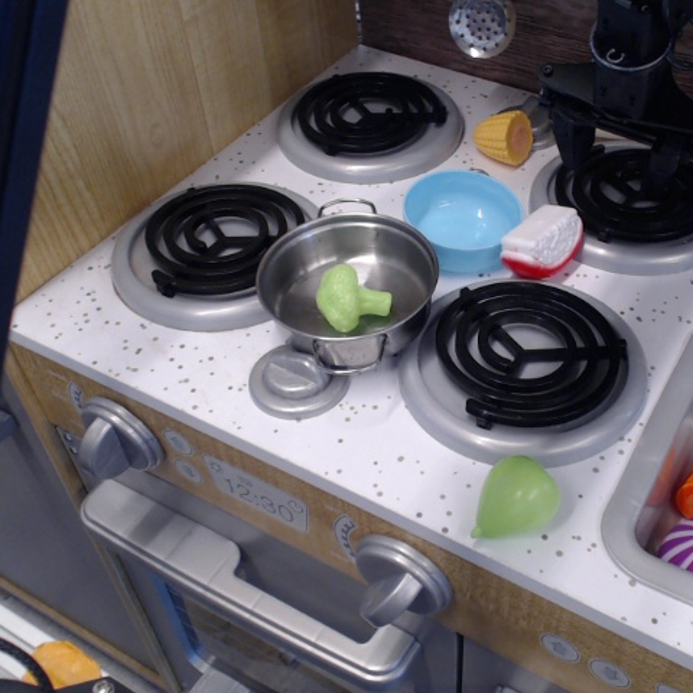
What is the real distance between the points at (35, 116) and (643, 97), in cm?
36.4
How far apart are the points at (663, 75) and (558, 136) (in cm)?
6.9
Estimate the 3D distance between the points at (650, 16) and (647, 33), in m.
0.01
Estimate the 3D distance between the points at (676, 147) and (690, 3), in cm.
8.6
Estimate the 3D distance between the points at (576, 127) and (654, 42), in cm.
9.2
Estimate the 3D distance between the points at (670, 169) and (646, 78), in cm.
6.7
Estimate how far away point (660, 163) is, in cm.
50.0
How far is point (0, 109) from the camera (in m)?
0.15
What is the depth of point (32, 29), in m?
0.15
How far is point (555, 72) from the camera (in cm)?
49.7
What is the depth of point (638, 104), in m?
0.47
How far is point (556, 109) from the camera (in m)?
0.51
